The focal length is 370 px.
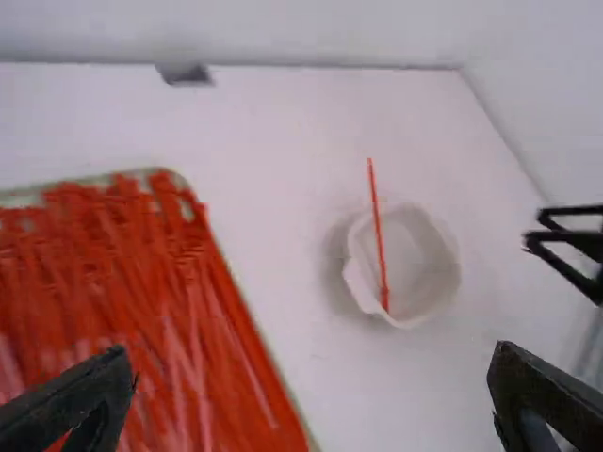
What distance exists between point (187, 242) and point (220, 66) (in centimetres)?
26.9

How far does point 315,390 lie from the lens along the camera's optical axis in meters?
0.364

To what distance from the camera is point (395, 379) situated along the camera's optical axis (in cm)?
42.5

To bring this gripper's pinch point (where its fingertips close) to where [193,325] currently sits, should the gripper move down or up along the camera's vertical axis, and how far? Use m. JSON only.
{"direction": "down", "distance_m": 0.046}

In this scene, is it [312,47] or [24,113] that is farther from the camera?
[312,47]

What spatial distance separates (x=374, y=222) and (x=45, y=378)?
38.9 cm

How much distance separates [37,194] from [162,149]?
126mm

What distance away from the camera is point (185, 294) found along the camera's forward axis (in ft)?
1.029

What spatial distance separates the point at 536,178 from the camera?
93.3cm

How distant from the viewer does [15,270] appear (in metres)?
0.253

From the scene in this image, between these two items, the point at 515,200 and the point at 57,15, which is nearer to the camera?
the point at 57,15

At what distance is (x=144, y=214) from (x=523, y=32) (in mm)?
967

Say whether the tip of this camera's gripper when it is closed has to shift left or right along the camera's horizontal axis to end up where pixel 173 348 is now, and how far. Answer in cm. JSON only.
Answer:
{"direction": "left", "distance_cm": 10.8}

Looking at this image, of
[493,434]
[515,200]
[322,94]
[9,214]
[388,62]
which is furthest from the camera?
[515,200]

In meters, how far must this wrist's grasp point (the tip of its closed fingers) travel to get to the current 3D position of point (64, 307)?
0.242

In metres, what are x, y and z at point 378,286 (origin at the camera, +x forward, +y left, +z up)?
(0.469, -0.087, -0.073)

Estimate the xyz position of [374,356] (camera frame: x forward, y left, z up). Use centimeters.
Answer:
(42.2, -7.5, -14.6)

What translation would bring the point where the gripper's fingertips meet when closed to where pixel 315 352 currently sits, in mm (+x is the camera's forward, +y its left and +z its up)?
(286, -5, -93)

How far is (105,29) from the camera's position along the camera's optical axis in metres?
0.375

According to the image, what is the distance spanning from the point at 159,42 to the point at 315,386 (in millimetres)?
418

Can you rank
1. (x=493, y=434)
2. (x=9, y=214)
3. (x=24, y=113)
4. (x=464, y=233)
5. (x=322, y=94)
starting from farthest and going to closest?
(x=464, y=233) > (x=322, y=94) > (x=493, y=434) > (x=24, y=113) > (x=9, y=214)

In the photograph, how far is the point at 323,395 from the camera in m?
0.367

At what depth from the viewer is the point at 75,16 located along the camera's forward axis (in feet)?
1.138

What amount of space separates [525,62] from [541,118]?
140 mm

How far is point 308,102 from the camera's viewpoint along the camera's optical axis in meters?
0.552

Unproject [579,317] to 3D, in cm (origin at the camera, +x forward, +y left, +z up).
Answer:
(76.6, -56.9, -18.6)

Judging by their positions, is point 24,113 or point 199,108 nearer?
point 24,113
